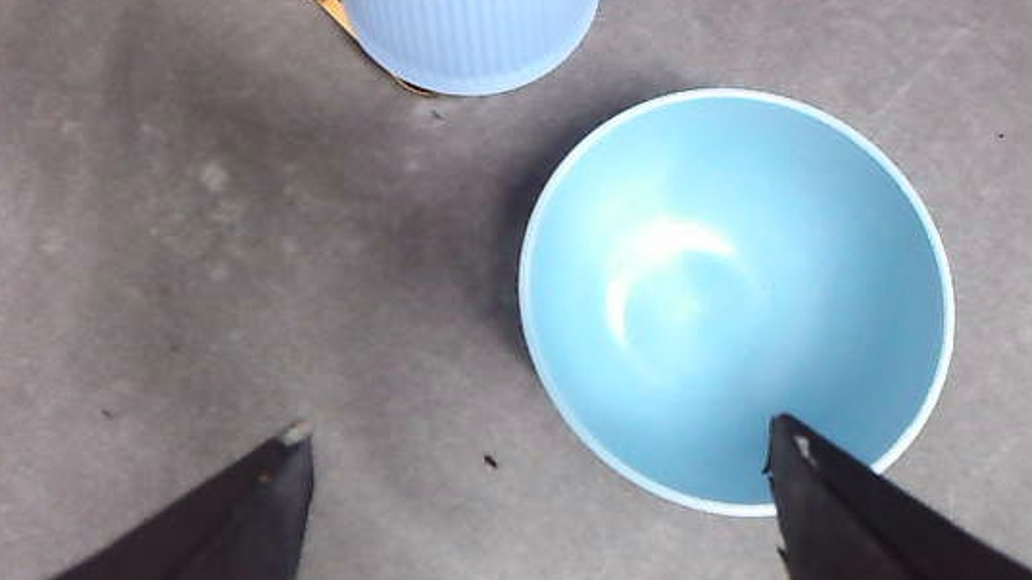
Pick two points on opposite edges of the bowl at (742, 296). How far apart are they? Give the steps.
True size ≈ 12.3 cm
Opposite edges: (539, 375), (931, 222)
Size in the image = √((931 − 539)² + (375 − 222)²) = 421 px
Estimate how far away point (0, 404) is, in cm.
29.1
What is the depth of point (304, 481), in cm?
11.9
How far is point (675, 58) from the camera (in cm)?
33.1
